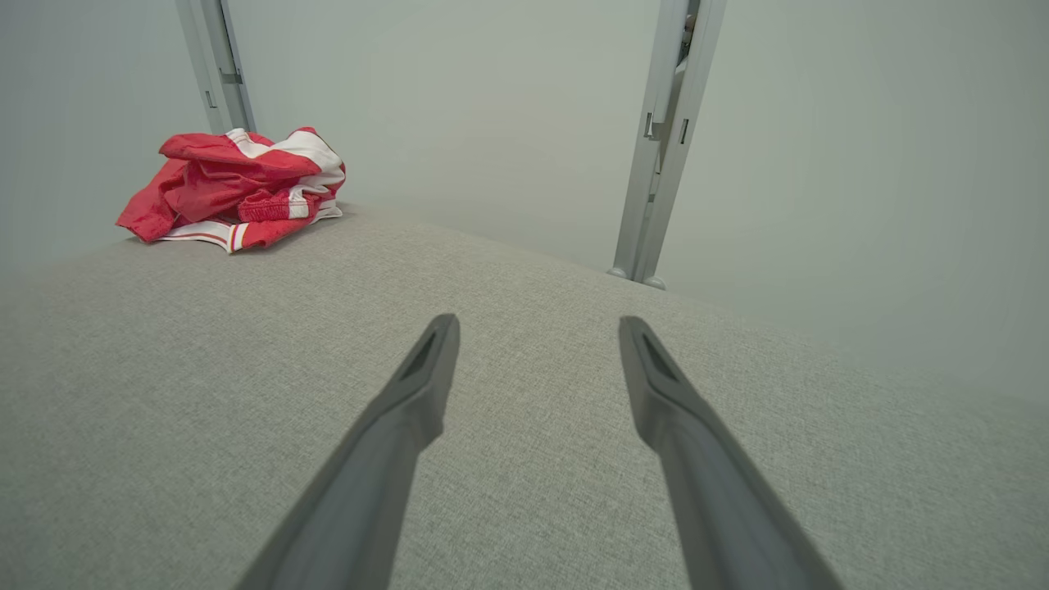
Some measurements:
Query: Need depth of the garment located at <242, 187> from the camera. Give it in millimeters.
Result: Somewhere near 426 millimeters.
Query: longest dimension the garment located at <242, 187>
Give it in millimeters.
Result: around 232 millimeters
